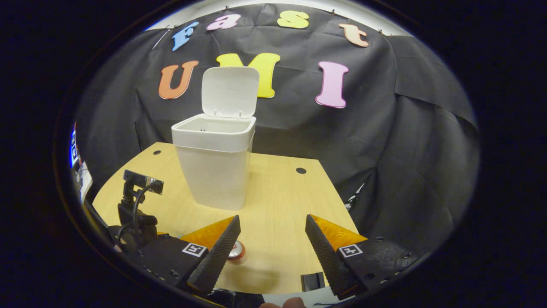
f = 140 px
Estimate how far from the lens pixel (389, 157) is. (in mm)

Roughly 581 mm

Estimate how far from the lens pixel (301, 145) is. (in mm)

Roughly 727 mm

Estimate how far from the lens pixel (304, 177) is. (in mm)

Roughly 605 mm

Estimate how far from the lens pixel (220, 228) is. (in mm)

Roughly 108 mm

Estimate how far from the lens pixel (245, 155) is. (in mm)

Roughly 308 mm

Estimate how far from the lens pixel (298, 171) is. (in mm)

Roughly 643 mm

Less than 310 mm from the camera: is that where pixel (351, 150) is? True or false?

False

